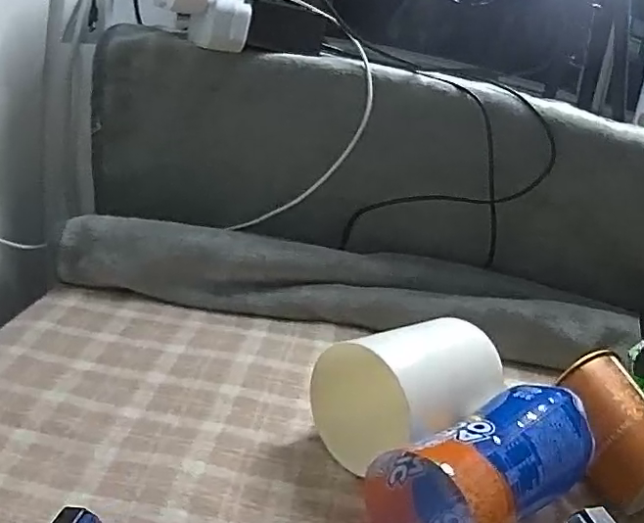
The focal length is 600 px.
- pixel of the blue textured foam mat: No blue textured foam mat in view.
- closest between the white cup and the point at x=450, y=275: white cup
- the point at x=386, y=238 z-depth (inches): 19.0
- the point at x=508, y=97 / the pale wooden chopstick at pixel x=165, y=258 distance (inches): Not found.
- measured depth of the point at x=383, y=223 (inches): 18.8
